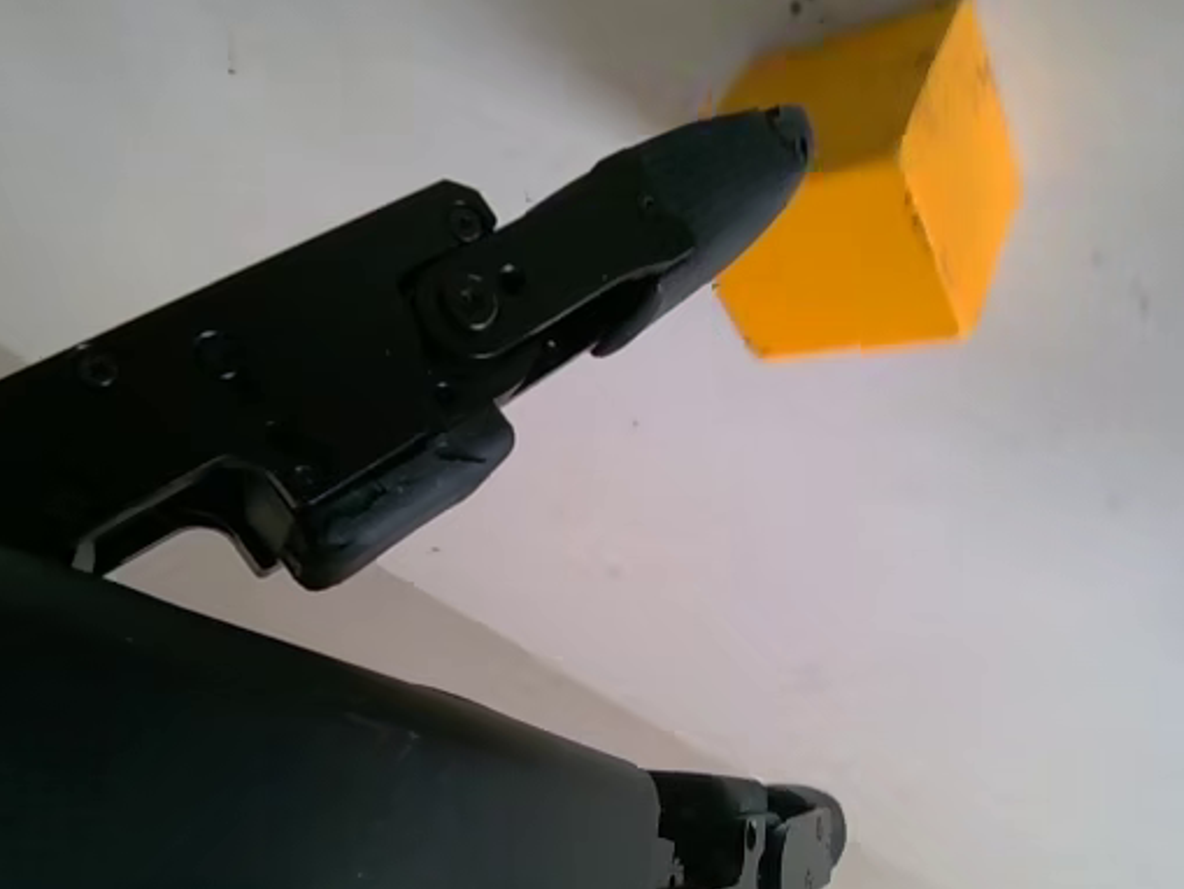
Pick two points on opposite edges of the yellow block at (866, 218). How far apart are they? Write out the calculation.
Real span ≈ 6.4 cm
Edges: (844, 34), (882, 344)
Apparent span = √((882 - 844)² + (344 - 34)²) = 312 px
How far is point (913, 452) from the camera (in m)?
0.289
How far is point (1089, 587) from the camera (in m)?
0.306
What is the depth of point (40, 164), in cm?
37.5
